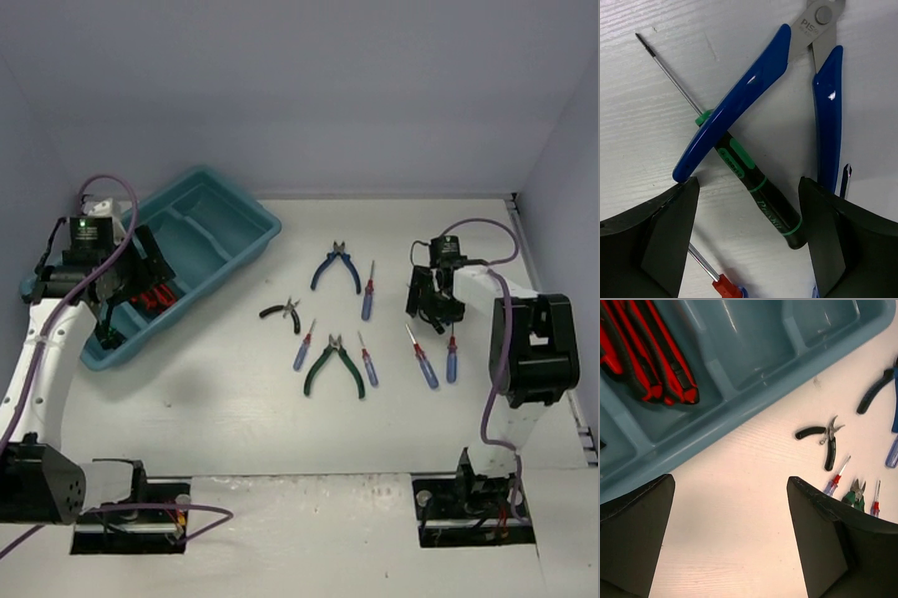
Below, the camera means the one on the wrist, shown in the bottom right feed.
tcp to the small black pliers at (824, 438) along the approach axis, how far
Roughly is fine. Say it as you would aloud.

Twenty centimetres.

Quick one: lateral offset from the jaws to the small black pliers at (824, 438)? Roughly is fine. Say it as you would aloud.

Fifteen centimetres to the right.

